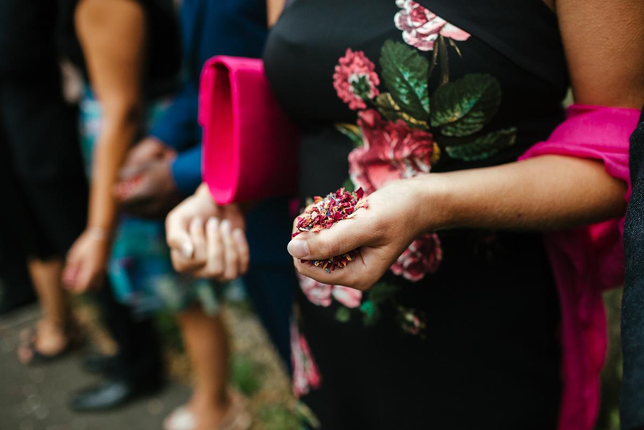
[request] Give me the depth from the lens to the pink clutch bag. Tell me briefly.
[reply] About 630 mm.
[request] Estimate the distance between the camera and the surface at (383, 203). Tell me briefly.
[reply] I'd say 479 mm.
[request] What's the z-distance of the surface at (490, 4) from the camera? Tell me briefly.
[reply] Its depth is about 505 mm.
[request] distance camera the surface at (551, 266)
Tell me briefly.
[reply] It's about 588 mm away.
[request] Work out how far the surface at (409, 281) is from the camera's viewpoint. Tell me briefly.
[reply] Estimated at 572 mm.
